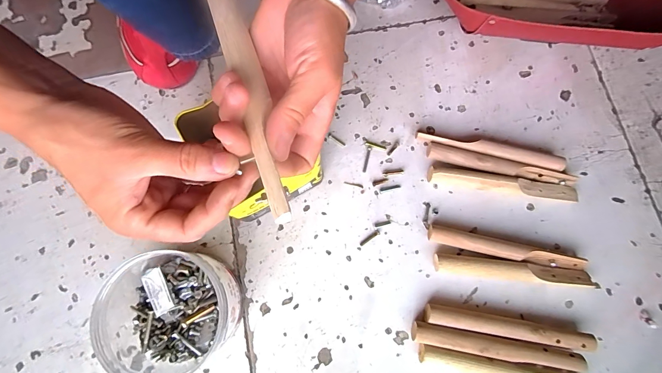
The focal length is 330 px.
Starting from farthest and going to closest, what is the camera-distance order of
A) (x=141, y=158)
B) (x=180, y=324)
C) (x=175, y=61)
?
(x=175, y=61), (x=180, y=324), (x=141, y=158)

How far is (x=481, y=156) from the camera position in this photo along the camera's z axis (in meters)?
0.39

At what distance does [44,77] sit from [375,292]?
0.34m

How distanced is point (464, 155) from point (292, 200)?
211mm

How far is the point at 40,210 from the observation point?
392mm

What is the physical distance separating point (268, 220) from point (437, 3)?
37.5 centimetres

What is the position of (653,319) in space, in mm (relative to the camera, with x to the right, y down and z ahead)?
(369, 152, 380)

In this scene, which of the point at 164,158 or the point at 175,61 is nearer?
the point at 164,158

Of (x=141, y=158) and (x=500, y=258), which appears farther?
(x=500, y=258)

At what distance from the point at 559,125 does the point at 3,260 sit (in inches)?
27.19

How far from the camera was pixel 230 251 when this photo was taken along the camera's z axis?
38.6 centimetres

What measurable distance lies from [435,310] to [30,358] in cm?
44.2

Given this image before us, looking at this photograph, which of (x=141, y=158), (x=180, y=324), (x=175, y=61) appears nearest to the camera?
(x=141, y=158)

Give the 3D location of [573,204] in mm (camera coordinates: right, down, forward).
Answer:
(289, 22, 396)

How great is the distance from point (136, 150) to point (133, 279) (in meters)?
0.23

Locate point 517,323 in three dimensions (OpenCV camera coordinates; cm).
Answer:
(20.2, 14.8, 36.0)

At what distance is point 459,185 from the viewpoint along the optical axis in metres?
0.40

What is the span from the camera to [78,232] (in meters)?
0.39

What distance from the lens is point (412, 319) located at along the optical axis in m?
0.37

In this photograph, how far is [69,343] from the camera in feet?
1.19

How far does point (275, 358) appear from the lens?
0.36m

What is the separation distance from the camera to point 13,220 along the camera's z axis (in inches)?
15.41

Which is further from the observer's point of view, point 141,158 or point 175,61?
point 175,61
